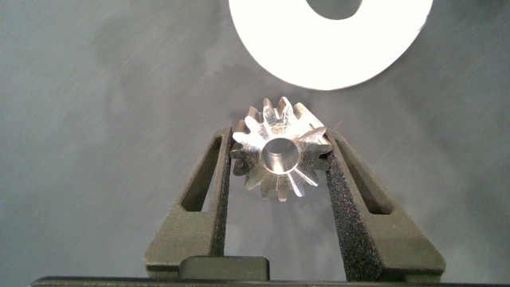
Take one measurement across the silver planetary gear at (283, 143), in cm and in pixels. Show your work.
Physical size: about 4.1 cm
Opposite edges: (260, 188), (303, 106)
Size in the image = sqrt((303 - 260)^2 + (188 - 106)^2) = 93 px
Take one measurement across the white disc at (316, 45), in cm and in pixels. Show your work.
Physical size: about 11.6 cm
Opposite edges: (245, 45), (409, 45)
Size in the image = 409 - 245 = 164 px
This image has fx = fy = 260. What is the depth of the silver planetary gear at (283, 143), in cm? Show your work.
Depth = focal length * physical size / size in the image = 260 * 4.1 / 93 = 11.5 cm
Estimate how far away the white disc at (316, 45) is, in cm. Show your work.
Depth = focal length * physical size / size in the image = 260 * 11.6 / 164 = 18.4 cm
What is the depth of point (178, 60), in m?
0.19
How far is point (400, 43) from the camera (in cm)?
18.1
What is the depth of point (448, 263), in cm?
21.1
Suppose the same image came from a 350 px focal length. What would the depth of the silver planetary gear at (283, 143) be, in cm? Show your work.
Depth = focal length * physical size / size in the image = 350 * 4.1 / 93 = 15.4 cm
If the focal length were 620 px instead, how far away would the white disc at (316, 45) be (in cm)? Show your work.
Depth = focal length * physical size / size in the image = 620 * 11.6 / 164 = 43.9 cm
